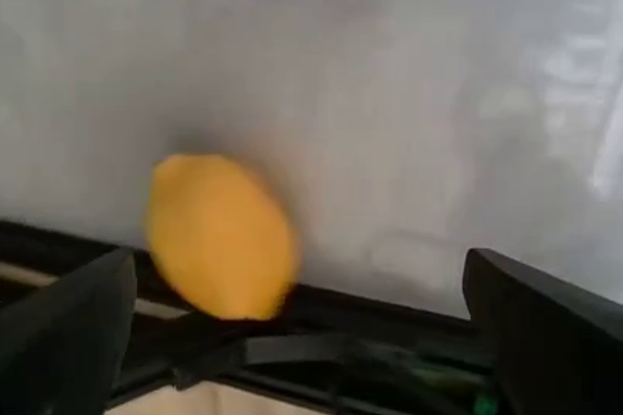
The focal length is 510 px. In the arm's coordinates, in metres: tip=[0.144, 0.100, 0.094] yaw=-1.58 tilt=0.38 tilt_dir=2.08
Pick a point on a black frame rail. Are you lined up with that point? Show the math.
Black frame rail: at (372, 315)
Spot straight below the gripper: (373, 101)
Gap right in the image ≈ 0.013 m
Gap up in the image ≈ -0.103 m
Image right, in the arm's axes = (cos(yaw), sin(yaw)) = (cos(-1.58), sin(-1.58)) = (-0.009, -1.000)
Image up, in the arm's axes = (-sin(yaw), cos(yaw)) = (1.000, -0.009)
Move = gap right × image right + gap up × image up = 0.013 × (-0.009, -1.000) + (-0.103) × (1.000, -0.009) = (-0.103, -0.012) m
New position = tip + move = (0.144, 0.100) + (-0.103, -0.012) = (0.041, 0.088) m
Length of the move = √((-0.103)² + (-0.012)²) = 0.104 m
Lined up (within 0.02 m)? 0.104 ≥ 0.02, so no
